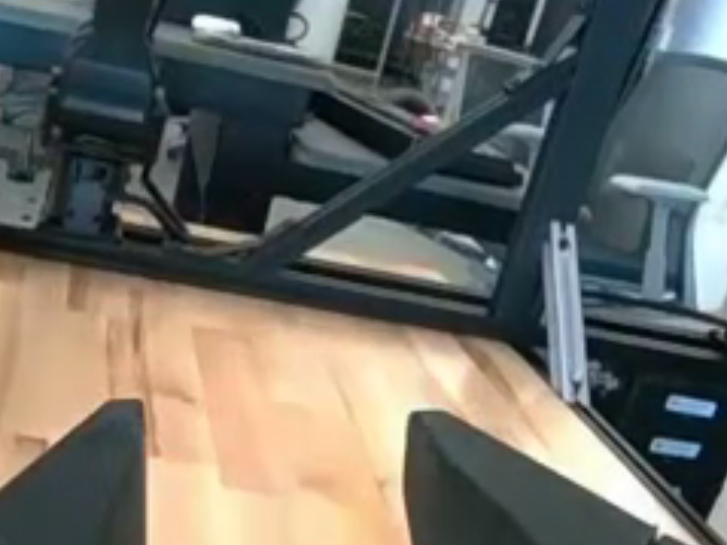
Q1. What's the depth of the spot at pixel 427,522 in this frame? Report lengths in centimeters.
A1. approx. 9.9 cm

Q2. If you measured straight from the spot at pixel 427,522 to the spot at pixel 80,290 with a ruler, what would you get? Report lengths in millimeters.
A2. approx. 803 mm

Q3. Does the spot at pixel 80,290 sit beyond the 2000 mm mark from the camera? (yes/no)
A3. no

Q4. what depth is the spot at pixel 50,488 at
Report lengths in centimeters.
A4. approx. 7.9 cm

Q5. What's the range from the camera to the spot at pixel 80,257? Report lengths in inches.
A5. approx. 36.4 in

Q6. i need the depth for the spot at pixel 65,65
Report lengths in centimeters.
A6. approx. 68.4 cm

